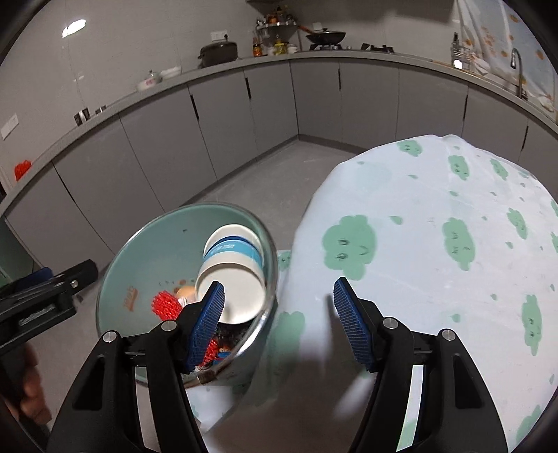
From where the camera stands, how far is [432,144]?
0.934 feet

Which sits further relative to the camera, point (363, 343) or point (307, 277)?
point (307, 277)

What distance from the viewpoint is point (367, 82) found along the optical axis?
1023 mm

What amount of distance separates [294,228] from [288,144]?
91.8 centimetres

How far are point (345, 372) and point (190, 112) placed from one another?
4.002 ft

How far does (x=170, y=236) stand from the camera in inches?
10.99

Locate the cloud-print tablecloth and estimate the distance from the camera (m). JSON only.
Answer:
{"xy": [436, 227], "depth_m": 0.171}

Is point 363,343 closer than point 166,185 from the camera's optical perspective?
Yes

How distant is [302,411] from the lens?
0.087 m

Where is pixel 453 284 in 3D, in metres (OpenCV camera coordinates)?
(0.144, 0.045, 0.126)

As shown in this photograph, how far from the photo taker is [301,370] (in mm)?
106

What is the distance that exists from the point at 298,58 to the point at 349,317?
1686mm

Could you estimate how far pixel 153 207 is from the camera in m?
1.056

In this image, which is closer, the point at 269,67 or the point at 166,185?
the point at 166,185

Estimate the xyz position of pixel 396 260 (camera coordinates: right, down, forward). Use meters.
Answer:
(0.095, 0.025, 0.151)

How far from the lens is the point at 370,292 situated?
13.6 cm

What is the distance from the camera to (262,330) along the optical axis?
14.5 cm

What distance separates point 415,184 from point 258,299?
0.218 metres
